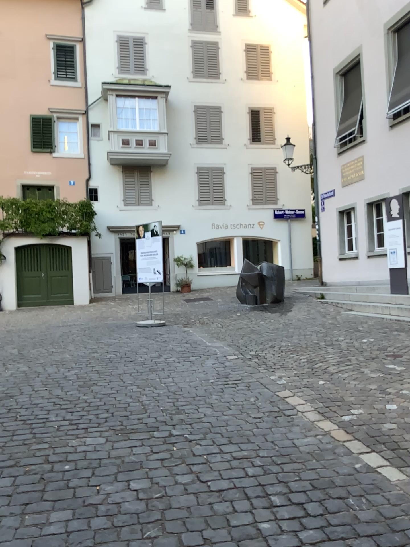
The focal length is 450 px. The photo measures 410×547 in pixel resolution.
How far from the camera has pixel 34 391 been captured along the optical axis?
494 cm

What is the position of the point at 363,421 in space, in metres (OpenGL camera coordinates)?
(1.29, -1.24, -3.67)

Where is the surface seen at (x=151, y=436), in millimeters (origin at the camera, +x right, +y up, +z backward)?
(-408, -1308, -3520)

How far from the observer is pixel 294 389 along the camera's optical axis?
460 centimetres

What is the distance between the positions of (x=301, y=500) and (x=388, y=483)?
59 centimetres

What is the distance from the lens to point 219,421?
3.83 meters

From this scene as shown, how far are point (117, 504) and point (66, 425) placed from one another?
56.0 inches

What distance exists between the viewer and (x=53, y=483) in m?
2.82

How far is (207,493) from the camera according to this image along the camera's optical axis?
2639 millimetres

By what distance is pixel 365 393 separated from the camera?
4.29 meters

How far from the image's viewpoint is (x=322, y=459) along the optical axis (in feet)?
10.0

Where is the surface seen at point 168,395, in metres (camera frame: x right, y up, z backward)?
(-0.36, -1.30, -4.61)

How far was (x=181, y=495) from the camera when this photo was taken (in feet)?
8.59

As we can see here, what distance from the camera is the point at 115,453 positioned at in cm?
322
